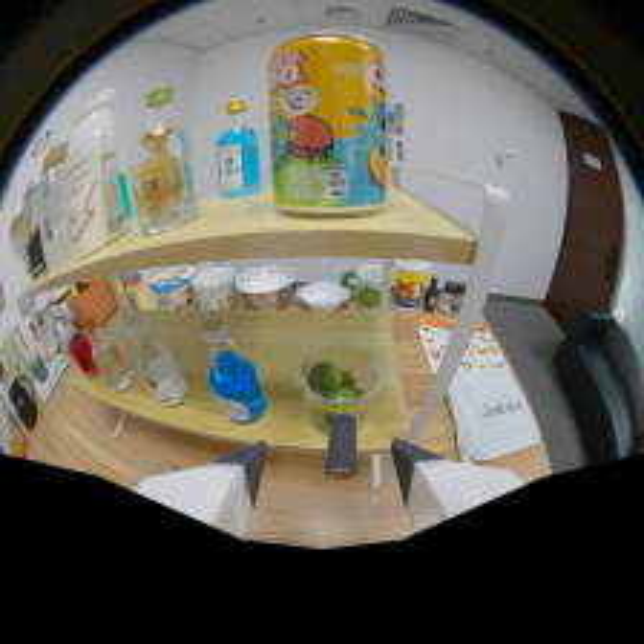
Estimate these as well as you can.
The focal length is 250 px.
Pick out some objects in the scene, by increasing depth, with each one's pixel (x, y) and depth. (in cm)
clear glass bottle: [162, 191]; 9.7 cm
green lime: [343, 395]; 16.4 cm
blue glass bottle: [240, 171]; 17.3 cm
green lime: [323, 378]; 17.6 cm
clear glass bottle: [234, 383]; 17.6 cm
clear glass bottle: [159, 372]; 18.8 cm
wooden two-tier shelf: [277, 343]; 29.4 cm
white mug: [214, 288]; 56.0 cm
clear glass bottle: [432, 294]; 58.7 cm
white bowl: [263, 286]; 61.8 cm
white bowl: [323, 297]; 62.3 cm

